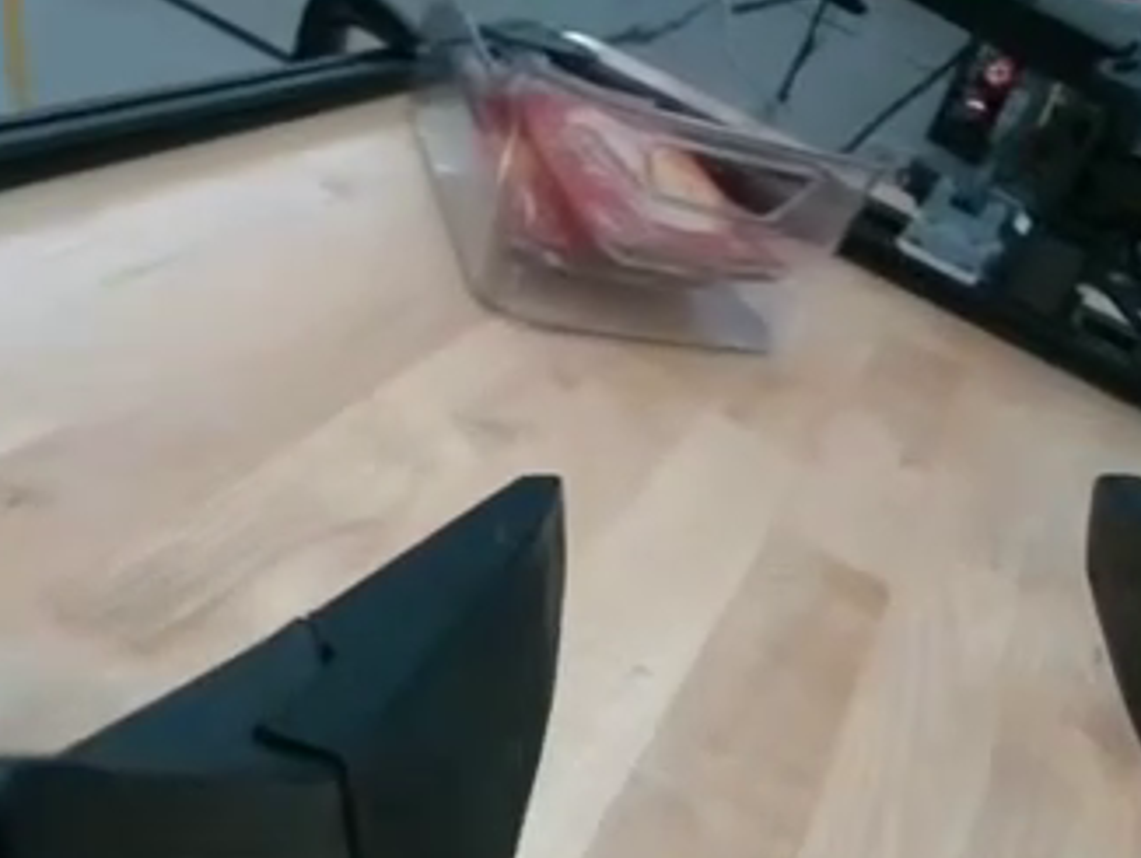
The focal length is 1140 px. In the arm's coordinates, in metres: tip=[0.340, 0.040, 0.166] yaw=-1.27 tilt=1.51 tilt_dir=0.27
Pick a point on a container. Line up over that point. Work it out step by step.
Container: at (638, 201)
Going straight down, the gripper lands: below the image
Gap right in the image ≈ -0.009 m
Gap up in the image ≈ 0.391 m
Image right, in the arm's axes = (cos(yaw), sin(yaw)) = (cos(-1.27), sin(-1.27)) = (0.296, -0.955)
Image up, in the arm's axes = (-sin(yaw), cos(yaw)) = (0.955, 0.296)
Move = gap right × image right + gap up × image up = -0.009 × (0.296, -0.955) + 0.391 × (0.955, 0.296) = (0.371, 0.124) m
Target = tip + move = (0.340, 0.040) + (0.371, 0.124) = (0.711, 0.164) m
Length of the move = √(0.371² + 0.124²) = 0.391 m
Already lined up (within 0.02 m)? 0.391 ≥ 0.02, so no
